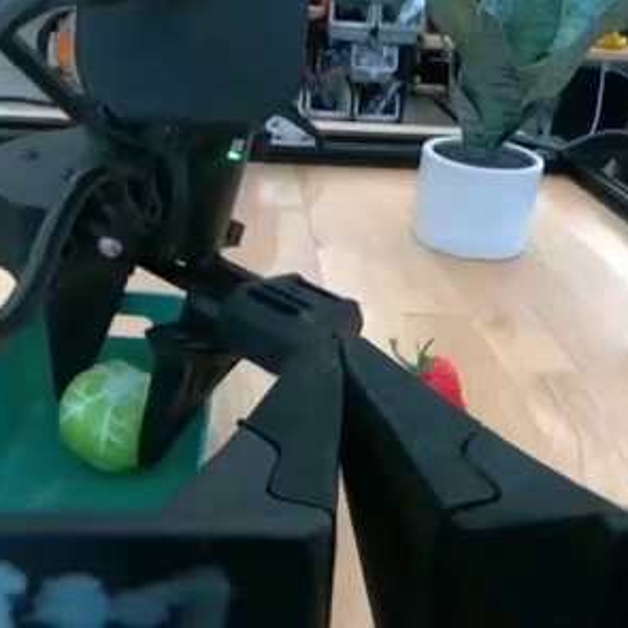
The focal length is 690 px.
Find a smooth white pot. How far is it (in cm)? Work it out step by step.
Location: (473, 201)
Edge pixels: (418, 191), (533, 208)
Apparent size = √((533 - 418)² + (208 - 191)²) = 116 px
Physical size ≈ 9.2 cm
Depth = focal length × physical size / apparent size = 690 × 9.2 / 116 = 54.7 cm
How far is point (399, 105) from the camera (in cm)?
244.9
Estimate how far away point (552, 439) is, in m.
0.364
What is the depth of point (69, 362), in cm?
31.4
